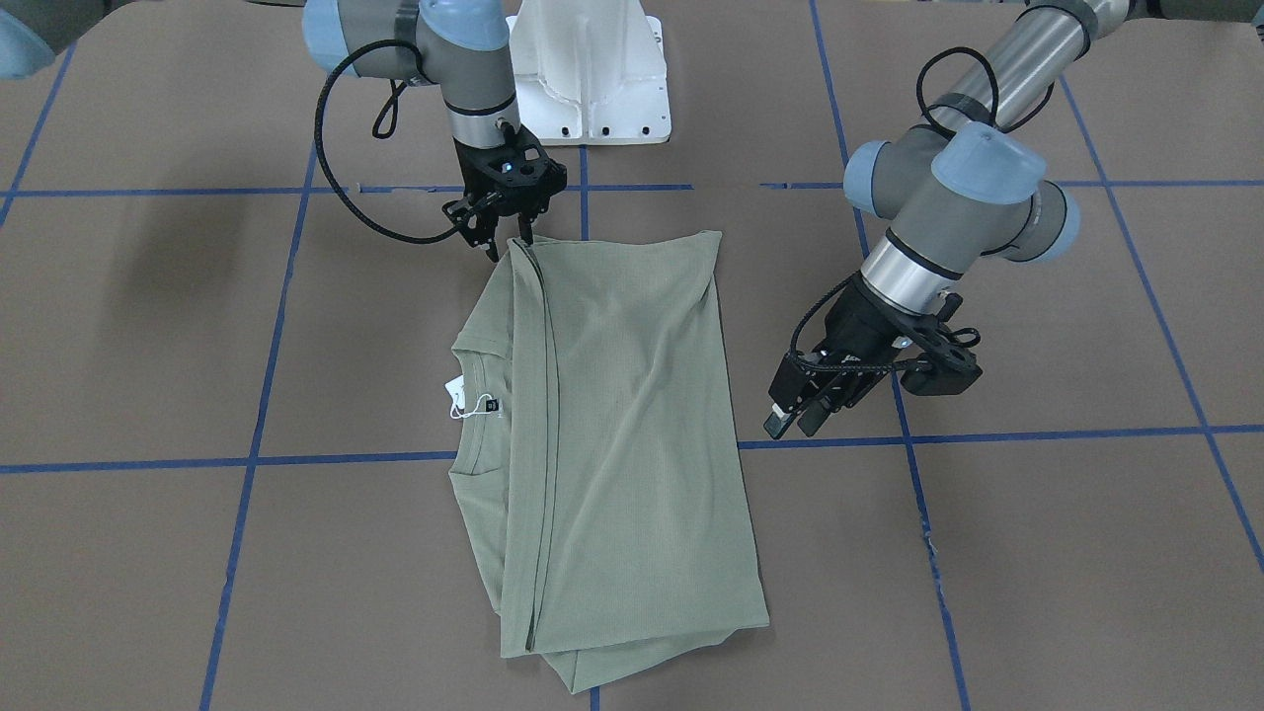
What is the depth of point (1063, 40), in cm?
71.9
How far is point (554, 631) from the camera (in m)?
0.747
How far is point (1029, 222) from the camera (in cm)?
56.6
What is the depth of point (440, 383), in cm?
86.2
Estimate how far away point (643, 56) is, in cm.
103.0
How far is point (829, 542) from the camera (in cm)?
80.4
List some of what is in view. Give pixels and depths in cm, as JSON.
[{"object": "olive green long-sleeve shirt", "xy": [598, 473], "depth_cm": 80.8}, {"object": "white shirt neck tag", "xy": [455, 389], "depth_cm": 85.4}]
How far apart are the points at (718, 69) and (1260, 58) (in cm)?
95.0
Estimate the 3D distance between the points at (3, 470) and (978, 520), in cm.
114.4
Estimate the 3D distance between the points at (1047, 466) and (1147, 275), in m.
0.363
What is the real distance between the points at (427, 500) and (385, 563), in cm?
8.1
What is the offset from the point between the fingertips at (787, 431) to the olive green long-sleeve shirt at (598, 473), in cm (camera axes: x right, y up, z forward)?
-20.2, -6.0, 9.6
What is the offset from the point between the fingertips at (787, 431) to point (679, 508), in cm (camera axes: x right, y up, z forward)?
-10.7, -9.9, 8.6
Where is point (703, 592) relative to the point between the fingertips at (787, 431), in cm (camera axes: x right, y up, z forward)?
-8.5, -17.8, 2.5
